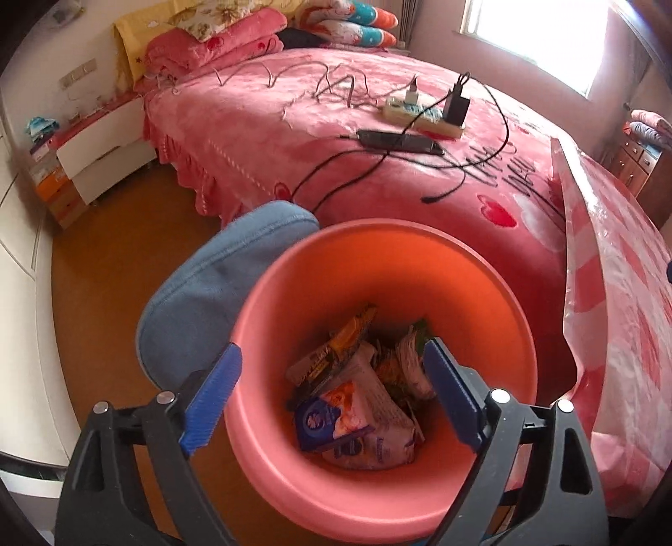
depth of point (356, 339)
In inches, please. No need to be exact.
10
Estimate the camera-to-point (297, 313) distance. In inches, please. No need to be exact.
8
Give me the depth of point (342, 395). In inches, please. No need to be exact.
9
